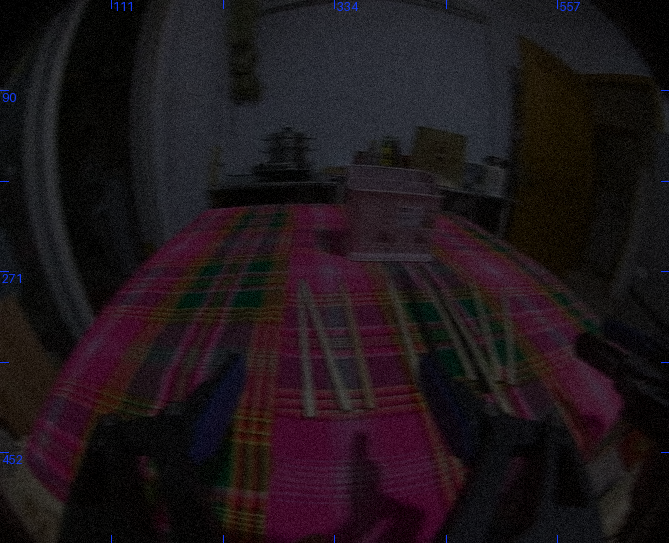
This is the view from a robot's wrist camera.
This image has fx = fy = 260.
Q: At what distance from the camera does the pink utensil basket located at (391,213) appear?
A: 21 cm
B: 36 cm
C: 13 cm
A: B
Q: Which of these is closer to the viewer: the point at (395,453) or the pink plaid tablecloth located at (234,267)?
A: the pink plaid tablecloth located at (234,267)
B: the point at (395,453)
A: B
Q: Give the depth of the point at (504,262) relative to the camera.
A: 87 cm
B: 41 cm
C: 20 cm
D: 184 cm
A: B
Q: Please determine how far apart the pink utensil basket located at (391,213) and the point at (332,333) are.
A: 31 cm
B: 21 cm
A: B
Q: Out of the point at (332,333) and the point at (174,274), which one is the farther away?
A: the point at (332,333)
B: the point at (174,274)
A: B
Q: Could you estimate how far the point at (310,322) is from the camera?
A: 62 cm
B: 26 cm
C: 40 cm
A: B
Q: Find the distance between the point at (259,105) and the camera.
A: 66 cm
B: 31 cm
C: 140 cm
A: C
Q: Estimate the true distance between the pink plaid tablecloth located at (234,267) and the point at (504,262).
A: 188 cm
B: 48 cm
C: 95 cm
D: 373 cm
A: B
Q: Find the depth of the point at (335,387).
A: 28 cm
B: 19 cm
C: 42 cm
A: B
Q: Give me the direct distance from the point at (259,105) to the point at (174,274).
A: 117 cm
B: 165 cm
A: B
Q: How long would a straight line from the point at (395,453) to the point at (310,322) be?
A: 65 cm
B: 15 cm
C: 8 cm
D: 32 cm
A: B
